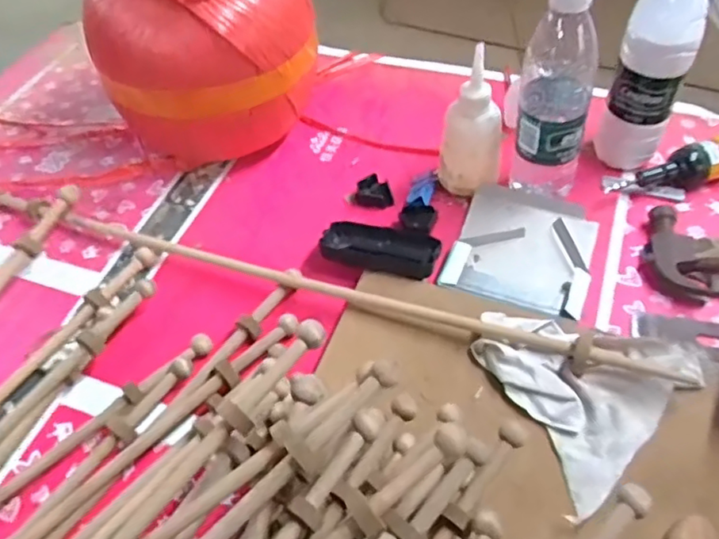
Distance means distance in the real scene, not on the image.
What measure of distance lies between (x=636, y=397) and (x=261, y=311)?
0.312 meters

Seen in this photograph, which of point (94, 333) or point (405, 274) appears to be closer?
point (94, 333)

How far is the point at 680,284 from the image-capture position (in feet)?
1.731

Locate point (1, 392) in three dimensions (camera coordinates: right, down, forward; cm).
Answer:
(-30.0, 10.3, 52.6)

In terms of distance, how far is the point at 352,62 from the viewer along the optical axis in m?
0.778

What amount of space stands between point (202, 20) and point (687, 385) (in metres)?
0.494

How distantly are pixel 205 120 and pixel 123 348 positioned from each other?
23.7cm

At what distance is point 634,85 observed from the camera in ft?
1.793

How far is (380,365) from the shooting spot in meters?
0.367

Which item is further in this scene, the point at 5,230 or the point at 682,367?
the point at 5,230

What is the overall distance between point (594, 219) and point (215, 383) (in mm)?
375

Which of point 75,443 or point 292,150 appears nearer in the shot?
point 75,443

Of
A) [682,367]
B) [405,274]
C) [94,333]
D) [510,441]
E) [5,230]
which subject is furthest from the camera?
[5,230]

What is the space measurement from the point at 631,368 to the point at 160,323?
411 millimetres

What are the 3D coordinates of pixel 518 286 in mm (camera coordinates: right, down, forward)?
(143, 15, 552)

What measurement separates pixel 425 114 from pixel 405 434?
39.2 cm

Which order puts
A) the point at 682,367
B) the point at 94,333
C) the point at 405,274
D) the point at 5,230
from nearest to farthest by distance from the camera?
1. the point at 682,367
2. the point at 94,333
3. the point at 405,274
4. the point at 5,230

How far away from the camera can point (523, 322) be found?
507mm

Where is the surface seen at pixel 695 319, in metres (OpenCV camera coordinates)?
(0.283, 0.042, 0.518)

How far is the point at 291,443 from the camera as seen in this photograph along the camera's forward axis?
13.67 inches

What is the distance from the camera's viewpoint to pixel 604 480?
0.433 meters

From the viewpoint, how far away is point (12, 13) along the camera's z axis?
2027 millimetres

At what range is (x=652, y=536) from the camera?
1.342 ft
